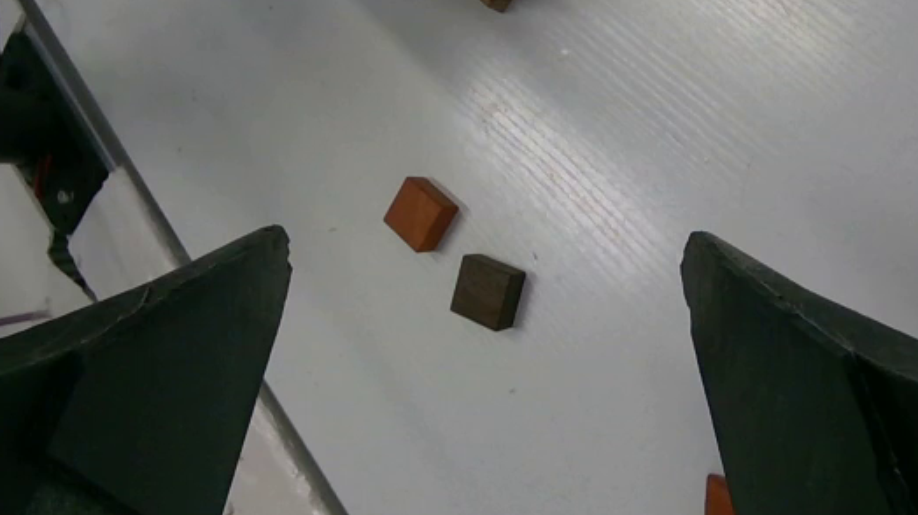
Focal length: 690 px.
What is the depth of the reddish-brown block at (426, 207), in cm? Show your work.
Real span ≈ 3.3 cm
Edge pixels: (400, 237), (441, 191)
Apparent span = √((441 − 400)² + (237 − 191)²) = 62 px
Distance from the camera = focal length × real span ÷ apparent span = 690 × 3.3 ÷ 62 = 36.7 cm
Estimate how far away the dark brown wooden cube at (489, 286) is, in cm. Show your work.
Real span ≈ 3.2 cm
Edge pixels: (480, 325), (495, 262)
Apparent span = √((495 − 480)² + (325 − 262)²) = 65 px
Distance from the camera = focal length × real span ÷ apparent span = 690 × 3.2 ÷ 65 = 34.0 cm
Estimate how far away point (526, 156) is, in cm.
34.4
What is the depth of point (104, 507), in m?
0.08
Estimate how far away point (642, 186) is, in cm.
31.2
